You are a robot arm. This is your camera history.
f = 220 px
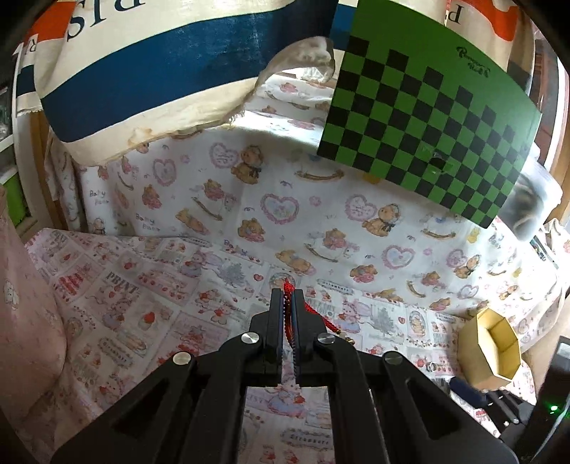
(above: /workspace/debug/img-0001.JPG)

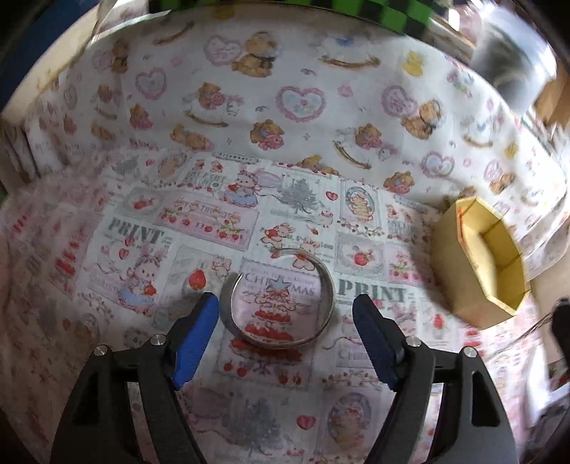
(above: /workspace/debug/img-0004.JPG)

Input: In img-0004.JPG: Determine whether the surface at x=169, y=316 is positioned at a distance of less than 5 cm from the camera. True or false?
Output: false
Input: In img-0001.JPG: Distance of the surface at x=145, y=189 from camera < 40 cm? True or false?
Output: true
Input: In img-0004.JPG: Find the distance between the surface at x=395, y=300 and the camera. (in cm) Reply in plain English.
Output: The surface at x=395, y=300 appears at a camera distance of 13.5 cm.
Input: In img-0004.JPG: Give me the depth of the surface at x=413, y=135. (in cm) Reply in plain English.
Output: The depth of the surface at x=413, y=135 is 13.9 cm.
